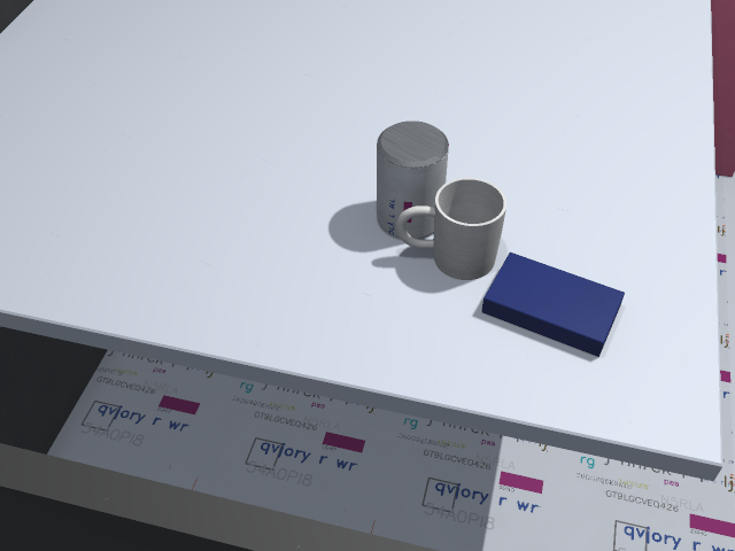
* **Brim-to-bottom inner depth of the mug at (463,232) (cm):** 8 centimetres
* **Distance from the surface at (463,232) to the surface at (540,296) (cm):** 10 centimetres
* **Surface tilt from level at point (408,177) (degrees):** 90°
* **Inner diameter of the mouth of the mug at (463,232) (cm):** 7 centimetres
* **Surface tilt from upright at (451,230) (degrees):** 1°
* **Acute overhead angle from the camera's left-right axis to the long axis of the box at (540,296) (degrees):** 28°
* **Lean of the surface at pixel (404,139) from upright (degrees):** 90°
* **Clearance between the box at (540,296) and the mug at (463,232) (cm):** 1 centimetre
